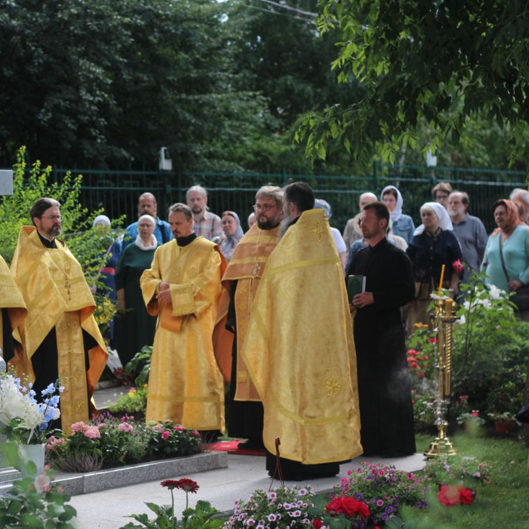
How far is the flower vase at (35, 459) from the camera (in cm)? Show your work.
Endpoints: (32, 444), (32, 476)
True size ≈ 19.9 cm
Apparent size = 476 − 444 = 32 px
Focal length ≈ 1170 px
Depth = focal length × true size ÷ apparent size = 1170 × 19.9 ÷ 32 = 727.6 cm
